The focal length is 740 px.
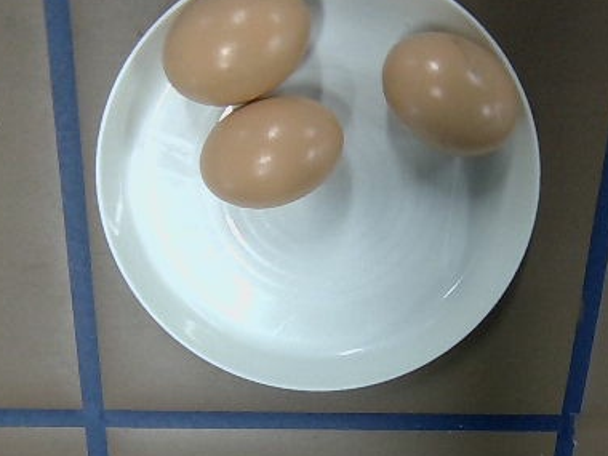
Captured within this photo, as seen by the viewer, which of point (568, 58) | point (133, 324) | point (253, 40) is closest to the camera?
point (253, 40)

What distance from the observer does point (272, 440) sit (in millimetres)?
367

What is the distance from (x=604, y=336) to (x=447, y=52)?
0.165m

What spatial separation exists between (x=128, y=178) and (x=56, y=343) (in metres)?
0.091

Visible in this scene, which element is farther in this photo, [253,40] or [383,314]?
[383,314]

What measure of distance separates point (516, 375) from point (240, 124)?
183mm

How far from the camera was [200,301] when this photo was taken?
34.2cm

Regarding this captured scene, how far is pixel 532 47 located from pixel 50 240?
22.5cm

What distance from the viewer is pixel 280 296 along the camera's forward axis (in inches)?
13.43

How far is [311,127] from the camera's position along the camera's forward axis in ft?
0.933

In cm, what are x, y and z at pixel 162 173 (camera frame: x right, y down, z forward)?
(-6.0, -2.3, 32.4)

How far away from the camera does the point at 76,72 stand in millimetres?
318

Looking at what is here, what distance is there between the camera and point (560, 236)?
0.333 metres

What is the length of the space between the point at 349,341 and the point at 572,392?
0.381 feet

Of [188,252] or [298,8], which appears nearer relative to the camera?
[298,8]

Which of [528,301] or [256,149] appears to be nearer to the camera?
[256,149]

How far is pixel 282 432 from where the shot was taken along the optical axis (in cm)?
36.6

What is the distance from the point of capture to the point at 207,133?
31.9cm

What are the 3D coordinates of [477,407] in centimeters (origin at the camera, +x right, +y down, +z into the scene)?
(8.7, 9.0, 35.9)

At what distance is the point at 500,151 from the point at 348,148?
6.5cm

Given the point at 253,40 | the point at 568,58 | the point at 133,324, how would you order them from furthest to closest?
the point at 133,324
the point at 568,58
the point at 253,40

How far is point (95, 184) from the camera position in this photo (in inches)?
13.07

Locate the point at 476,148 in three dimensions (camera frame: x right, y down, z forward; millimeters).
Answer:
(67, -31, 288)
